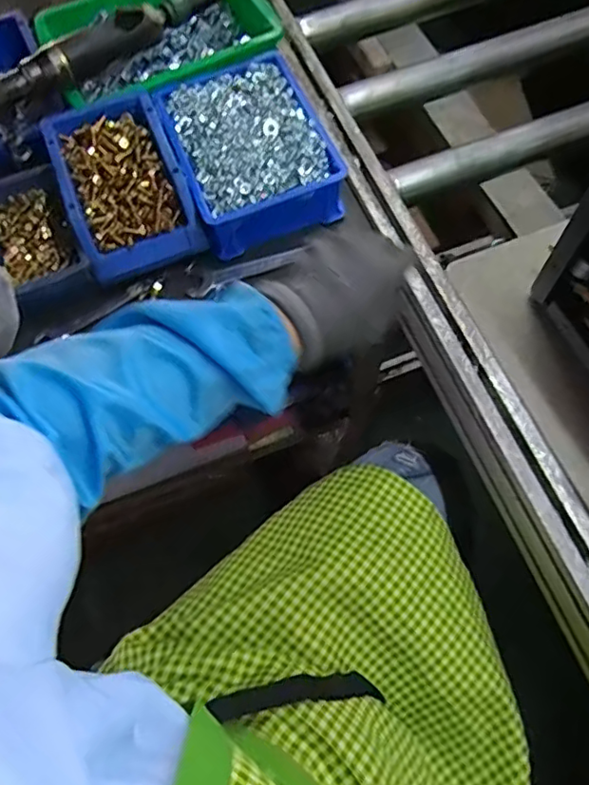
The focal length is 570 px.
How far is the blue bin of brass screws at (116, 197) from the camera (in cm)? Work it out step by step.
Edges: (93, 105), (153, 270)
Actual span ≈ 17.9 cm
Apparent span = √((153 − 93)² + (270 − 105)²) = 176 px
Depth = focal length × actual span / apparent span = 570 × 17.9 / 176 = 58.0 cm
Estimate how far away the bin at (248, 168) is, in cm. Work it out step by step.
Edges: (222, 68), (290, 234)
Actual span ≈ 18.8 cm
Apparent span = √((290 − 222)² + (234 − 68)²) = 179 px
Depth = focal length × actual span / apparent span = 570 × 18.8 / 179 = 59.9 cm
